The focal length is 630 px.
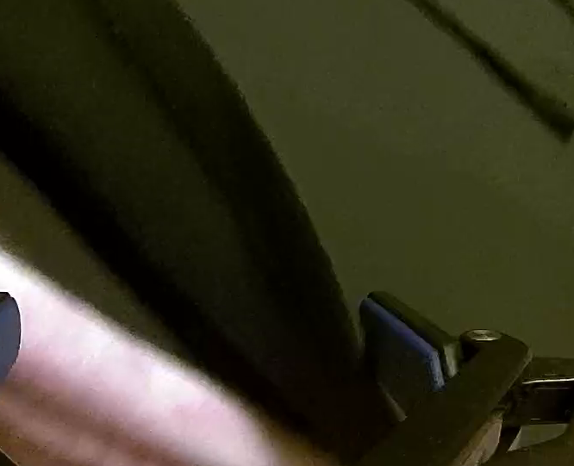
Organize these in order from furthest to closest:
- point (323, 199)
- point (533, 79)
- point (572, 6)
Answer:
1. point (572, 6)
2. point (533, 79)
3. point (323, 199)

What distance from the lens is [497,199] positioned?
0.896 ft

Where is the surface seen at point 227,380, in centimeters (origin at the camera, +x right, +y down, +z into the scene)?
(-1.7, 4.4, 19.0)

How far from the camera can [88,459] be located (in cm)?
17.1

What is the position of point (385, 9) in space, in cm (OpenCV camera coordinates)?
(5.1, -10.7, 30.3)

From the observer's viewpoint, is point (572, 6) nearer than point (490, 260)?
No

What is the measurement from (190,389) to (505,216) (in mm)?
157

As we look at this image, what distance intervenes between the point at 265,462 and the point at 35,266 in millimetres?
90

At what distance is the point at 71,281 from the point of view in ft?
0.606

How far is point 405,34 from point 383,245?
0.119 metres

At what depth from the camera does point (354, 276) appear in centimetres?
22.6

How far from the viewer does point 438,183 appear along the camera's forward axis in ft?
0.857

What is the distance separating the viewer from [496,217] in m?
0.267

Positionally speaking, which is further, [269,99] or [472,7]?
[472,7]

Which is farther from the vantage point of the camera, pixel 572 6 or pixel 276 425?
pixel 572 6

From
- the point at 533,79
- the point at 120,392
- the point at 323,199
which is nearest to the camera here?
the point at 120,392

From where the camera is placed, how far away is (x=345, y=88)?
0.264m

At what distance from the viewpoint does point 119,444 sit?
175 millimetres

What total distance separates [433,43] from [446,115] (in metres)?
0.046

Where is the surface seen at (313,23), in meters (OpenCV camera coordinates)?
(0.013, -0.091, 0.276)

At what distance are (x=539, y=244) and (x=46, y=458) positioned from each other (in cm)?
21.4

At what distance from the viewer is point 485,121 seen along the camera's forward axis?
0.294 meters

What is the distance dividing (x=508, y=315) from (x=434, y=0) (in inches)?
6.77
